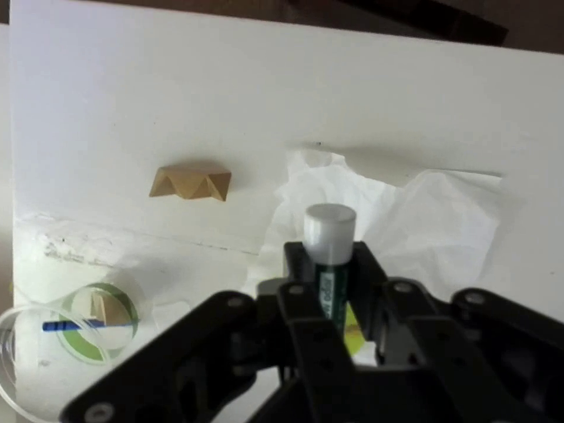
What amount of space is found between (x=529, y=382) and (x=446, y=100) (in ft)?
0.823

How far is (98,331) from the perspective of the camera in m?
0.362

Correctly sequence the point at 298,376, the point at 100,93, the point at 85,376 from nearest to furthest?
the point at 298,376, the point at 100,93, the point at 85,376

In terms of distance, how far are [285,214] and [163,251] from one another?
11.5 cm

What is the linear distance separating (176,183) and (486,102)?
0.780 feet

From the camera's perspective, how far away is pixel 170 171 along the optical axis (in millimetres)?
345

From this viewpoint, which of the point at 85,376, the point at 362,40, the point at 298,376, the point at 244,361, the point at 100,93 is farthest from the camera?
the point at 85,376

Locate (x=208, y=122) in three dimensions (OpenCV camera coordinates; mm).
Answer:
(-60, -72, 345)

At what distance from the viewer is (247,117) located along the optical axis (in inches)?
13.45

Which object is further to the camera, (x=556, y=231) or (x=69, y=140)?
(x=69, y=140)

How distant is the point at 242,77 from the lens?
1.101 feet

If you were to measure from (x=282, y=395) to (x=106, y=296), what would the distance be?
288 millimetres

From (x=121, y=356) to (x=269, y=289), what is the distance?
0.316 meters

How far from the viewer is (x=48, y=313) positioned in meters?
0.399

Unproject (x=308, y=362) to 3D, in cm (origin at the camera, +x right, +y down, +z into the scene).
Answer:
(0.5, 3.1, 8.9)

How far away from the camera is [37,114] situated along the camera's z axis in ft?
1.174

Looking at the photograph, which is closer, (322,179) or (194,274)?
(322,179)

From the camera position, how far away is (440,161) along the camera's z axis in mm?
334

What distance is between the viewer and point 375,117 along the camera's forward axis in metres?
0.332

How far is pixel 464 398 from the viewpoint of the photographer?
79 mm

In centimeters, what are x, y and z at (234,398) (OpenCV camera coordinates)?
(-1.3, 5.1, 11.7)

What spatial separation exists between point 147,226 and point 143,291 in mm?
62

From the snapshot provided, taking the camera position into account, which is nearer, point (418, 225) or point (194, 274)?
point (418, 225)
